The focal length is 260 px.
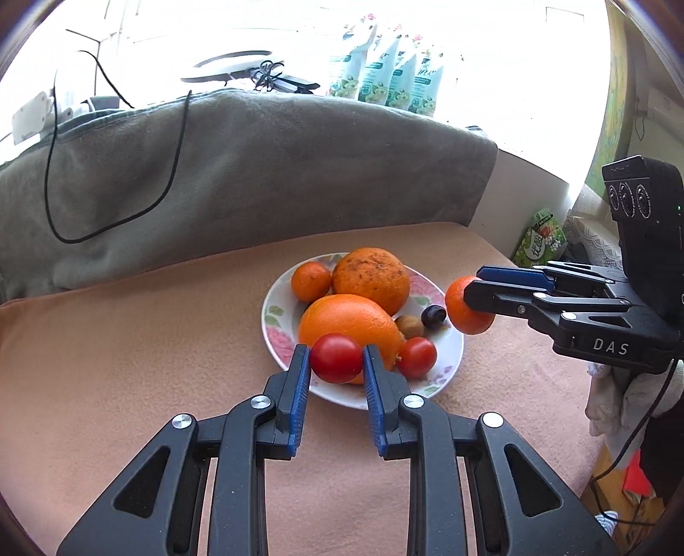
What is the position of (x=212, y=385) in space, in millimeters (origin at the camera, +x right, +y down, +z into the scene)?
(-99, 80, 181)

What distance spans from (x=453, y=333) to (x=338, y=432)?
13.2 centimetres

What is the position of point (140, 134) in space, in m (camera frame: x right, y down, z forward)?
(-0.182, -0.138, 0.161)

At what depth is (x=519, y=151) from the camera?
1426 mm

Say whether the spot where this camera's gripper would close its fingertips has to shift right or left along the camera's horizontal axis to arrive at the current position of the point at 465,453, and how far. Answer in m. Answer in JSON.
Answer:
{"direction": "right", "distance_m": 0.041}

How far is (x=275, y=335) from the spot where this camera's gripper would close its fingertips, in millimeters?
84

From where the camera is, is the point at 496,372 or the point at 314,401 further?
the point at 496,372

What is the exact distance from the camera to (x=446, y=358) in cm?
20.2

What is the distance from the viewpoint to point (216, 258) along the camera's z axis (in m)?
0.286

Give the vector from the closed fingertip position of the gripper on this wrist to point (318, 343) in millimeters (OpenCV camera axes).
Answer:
(-8, -8, -15)

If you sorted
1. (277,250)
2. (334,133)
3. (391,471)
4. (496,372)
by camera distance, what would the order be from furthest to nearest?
(277,250) > (334,133) > (496,372) > (391,471)

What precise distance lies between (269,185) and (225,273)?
4.18 inches

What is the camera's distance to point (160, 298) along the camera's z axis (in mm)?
233

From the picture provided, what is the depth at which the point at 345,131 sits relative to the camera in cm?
25.5

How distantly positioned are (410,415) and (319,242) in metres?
0.277

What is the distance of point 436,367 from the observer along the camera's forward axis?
197mm

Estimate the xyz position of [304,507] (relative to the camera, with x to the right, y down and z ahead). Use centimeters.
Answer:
(-2.1, 14.1, 12.1)

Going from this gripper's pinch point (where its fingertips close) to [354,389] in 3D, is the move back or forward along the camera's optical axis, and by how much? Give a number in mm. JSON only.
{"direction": "forward", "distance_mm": 48}

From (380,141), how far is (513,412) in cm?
32.9

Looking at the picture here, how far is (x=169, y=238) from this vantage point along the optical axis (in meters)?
0.225

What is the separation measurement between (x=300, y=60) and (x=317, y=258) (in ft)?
1.504

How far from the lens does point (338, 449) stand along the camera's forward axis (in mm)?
157

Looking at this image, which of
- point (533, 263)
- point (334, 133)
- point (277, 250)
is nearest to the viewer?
point (334, 133)

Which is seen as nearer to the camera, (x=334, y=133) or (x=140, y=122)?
(x=140, y=122)

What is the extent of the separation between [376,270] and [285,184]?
0.437ft

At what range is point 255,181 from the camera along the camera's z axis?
239 mm

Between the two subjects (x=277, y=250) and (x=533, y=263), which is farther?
(x=533, y=263)
